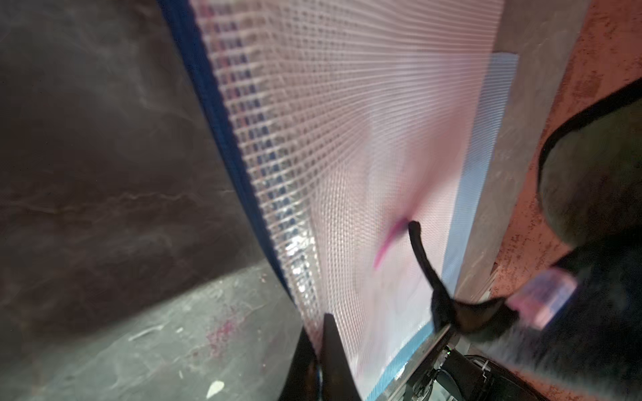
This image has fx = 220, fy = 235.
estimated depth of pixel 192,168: 78mm.
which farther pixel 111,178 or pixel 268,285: Pixel 268,285.
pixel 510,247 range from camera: 551mm.
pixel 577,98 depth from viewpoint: 417mm.
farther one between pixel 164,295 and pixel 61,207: Pixel 164,295.
